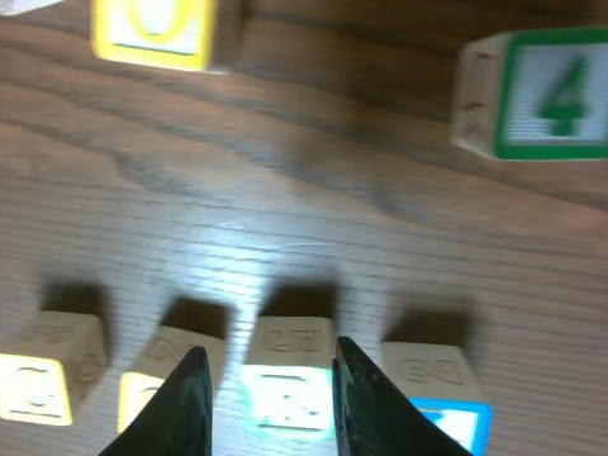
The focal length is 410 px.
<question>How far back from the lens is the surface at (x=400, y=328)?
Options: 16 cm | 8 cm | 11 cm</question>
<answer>16 cm</answer>
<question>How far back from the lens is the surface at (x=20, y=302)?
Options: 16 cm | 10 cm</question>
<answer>16 cm</answer>
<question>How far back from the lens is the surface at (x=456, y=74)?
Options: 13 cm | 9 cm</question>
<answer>13 cm</answer>
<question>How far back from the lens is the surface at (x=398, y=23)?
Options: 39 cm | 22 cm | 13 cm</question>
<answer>13 cm</answer>
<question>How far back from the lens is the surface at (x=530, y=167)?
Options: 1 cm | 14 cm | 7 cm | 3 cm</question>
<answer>14 cm</answer>
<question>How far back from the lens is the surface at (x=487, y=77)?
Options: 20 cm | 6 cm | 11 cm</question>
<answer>11 cm</answer>
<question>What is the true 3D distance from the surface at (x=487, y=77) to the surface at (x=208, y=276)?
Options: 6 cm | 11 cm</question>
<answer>11 cm</answer>
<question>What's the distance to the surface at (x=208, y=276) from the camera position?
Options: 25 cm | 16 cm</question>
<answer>16 cm</answer>
